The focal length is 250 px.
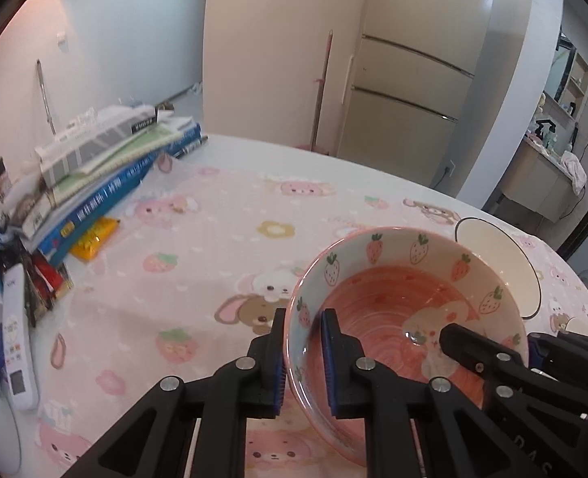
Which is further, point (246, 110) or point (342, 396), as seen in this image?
point (246, 110)

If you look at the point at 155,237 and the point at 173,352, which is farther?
the point at 155,237

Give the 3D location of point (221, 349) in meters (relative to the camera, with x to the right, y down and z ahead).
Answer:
(-0.051, 0.077, 0.157)

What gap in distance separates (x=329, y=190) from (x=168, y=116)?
28.0 cm

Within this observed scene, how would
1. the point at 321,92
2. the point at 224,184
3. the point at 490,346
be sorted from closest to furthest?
the point at 490,346, the point at 224,184, the point at 321,92

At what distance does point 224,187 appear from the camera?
283mm

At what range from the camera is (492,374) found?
66 mm

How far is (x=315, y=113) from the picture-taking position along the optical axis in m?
1.239

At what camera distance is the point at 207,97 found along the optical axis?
1436 millimetres

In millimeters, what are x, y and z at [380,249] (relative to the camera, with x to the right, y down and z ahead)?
(49, 6, 135)

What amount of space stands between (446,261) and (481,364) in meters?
0.066

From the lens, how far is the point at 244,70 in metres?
1.258

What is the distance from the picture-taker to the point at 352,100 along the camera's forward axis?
93.2cm

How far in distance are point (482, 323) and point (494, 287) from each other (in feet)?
0.074

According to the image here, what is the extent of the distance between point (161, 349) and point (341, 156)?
1154 mm

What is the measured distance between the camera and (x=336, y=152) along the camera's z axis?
3.865 ft

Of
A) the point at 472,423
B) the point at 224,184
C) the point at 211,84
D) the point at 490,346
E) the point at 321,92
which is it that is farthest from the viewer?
the point at 211,84

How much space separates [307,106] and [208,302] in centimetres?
145.5

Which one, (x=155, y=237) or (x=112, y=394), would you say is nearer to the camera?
(x=112, y=394)

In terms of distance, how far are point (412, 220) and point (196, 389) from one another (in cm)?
29.1

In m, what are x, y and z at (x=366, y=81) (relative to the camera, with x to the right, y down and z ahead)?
(0.295, -0.665, 0.863)

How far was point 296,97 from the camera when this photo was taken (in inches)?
52.69

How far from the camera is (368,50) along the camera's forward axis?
2.492 feet
